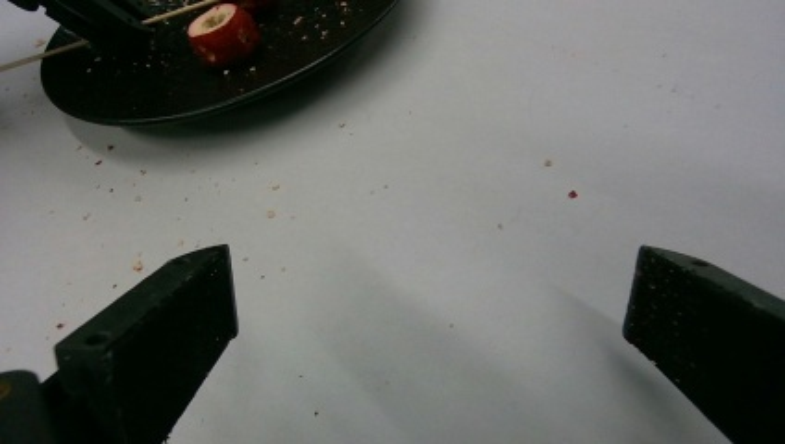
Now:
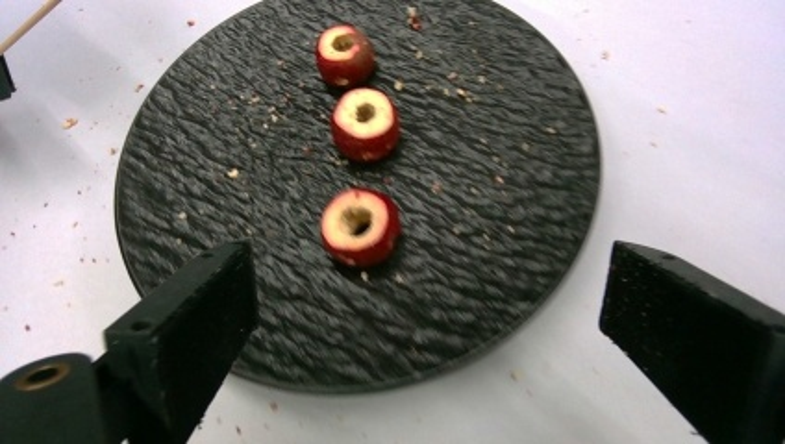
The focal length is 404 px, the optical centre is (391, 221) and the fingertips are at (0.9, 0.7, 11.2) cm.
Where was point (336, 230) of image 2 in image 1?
[198, 29]
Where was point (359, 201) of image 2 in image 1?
[219, 11]
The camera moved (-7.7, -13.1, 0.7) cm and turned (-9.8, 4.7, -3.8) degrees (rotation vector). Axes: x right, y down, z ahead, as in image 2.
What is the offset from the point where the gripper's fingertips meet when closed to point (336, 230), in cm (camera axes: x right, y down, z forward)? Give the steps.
Match in image 1: (198, 29)
Lens distortion: small
With the camera's turn undone = (198, 29) rotated by (9.8, -4.7, 3.8) degrees = (149, -92)
Disparity in y = -92 - 230 = -322 px
Pixels from centre = -92 - 221 = -313 px
Depth = (focal length * move down - pixels from centre * move ahead) / disparity = (404 * (-13.1) - (-313) * 0.7) / (-322) = (-5292.4 - (-219.1)) / (-322) = -5073.3 / (-322) = 15.8 cm
Right of the camera = (x - centre x) * depth / focal length = (336 - 391) * 15.8 / 404 = -2.2 cm
Down from the camera = (y - centre y) * depth / focal length = (230 - 221) * 15.8 / 404 = 0.4 cm
Offset = (right, down, depth) - fingertips = (-2.2, 0.4, 15.8) - (0.9, 0.7, 11.2) = (-3.1, -0.3, 4.6) cm
Between the fingers? no
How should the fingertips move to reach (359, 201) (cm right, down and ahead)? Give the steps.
Match in image 1: (219, 11)
Lens distortion: small
With the camera's turn undone = (219, 11) rotated by (9.8, -4.7, 3.8) degrees = (174, -113)
Disparity in y = -113 - 201 = -314 px
Pixels from centre = -113 - 221 = -334 px
Depth = (focal length * move down - pixels from centre * move ahead) / disparity = (404 * (-13.1) - (-334) * 0.7) / (-314) = (-5292.4 - (-233.8)) / (-314) = -5058.6 / (-314) = 16.1 cm
Right of the camera = (x - centre x) * depth / focal length = (359 - 391) * 16.1 / 404 = -1.3 cm
Down from the camera = (y - centre y) * depth / focal length = (201 - 221) * 16.1 / 404 = -0.8 cm
Offset = (right, down, depth) - fingertips = (-1.3, -0.8, 16.1) - (0.9, 0.7, 11.2) = (-2.2, -1.5, 4.9) cm
Between the fingers? no
